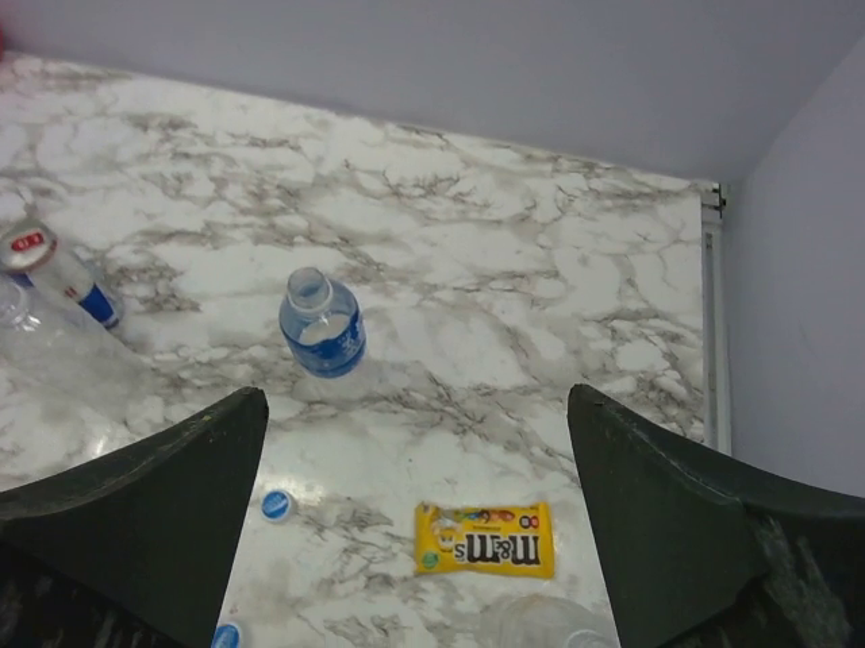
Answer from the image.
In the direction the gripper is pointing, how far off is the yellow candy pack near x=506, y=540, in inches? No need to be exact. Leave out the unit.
3
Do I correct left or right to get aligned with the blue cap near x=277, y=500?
left
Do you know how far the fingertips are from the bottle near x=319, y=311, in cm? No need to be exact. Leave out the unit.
25
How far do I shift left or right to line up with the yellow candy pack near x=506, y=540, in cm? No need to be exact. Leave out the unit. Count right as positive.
7
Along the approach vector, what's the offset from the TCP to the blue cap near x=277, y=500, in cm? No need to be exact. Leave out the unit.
11
